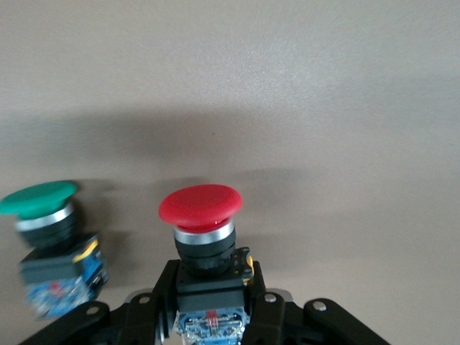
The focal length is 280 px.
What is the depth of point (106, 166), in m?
0.180
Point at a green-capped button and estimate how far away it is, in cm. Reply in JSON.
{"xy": [39, 200], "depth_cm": 15.8}
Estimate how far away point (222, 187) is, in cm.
14.6
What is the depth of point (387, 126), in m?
0.180
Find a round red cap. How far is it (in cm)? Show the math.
Position in the image: (195, 208)
Endpoints: (159, 214), (242, 202)
Span in the image = sqrt((242 - 159)**2 + (214 - 202)**2) = 84 px
True span ~ 4.0 cm
Distance from the camera = focal length * true span / span in the image = 280 * 4.0 / 84 = 13.3 cm
